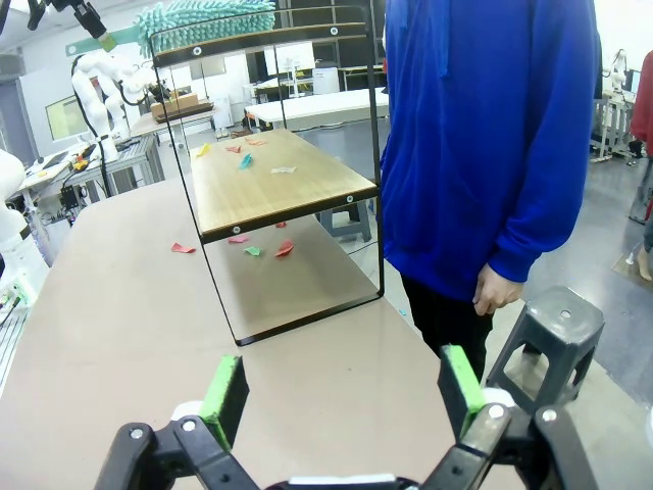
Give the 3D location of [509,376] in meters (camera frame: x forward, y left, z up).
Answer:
(1.164, -0.659, -0.444)

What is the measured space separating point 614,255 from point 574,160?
1.898 metres

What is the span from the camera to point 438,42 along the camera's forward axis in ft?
1.382

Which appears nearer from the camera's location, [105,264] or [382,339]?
[382,339]

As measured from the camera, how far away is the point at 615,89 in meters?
2.759

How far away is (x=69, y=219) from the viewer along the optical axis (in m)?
2.027

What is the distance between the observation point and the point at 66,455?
29.6cm

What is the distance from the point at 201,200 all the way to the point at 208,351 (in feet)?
0.621

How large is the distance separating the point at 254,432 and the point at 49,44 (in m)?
6.530

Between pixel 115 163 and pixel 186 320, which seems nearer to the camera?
pixel 186 320

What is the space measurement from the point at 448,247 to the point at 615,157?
4055 mm

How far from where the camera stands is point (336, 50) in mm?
5712

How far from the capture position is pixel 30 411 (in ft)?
1.127

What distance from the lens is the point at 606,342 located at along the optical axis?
3.968 feet

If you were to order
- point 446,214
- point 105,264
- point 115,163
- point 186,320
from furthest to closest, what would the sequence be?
point 115,163 > point 105,264 > point 446,214 > point 186,320

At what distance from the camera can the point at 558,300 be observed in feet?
3.288

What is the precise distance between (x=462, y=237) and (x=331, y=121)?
1.490 metres

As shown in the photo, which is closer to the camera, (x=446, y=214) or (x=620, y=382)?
(x=446, y=214)

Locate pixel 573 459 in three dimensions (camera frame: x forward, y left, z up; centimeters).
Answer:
(6.7, -6.3, -5.2)

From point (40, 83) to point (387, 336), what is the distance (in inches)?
255.79

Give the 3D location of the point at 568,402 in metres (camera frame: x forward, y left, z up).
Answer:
(1.026, -0.855, -0.529)

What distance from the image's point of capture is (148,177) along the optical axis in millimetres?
2354

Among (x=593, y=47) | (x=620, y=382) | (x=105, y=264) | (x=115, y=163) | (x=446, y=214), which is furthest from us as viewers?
(x=115, y=163)
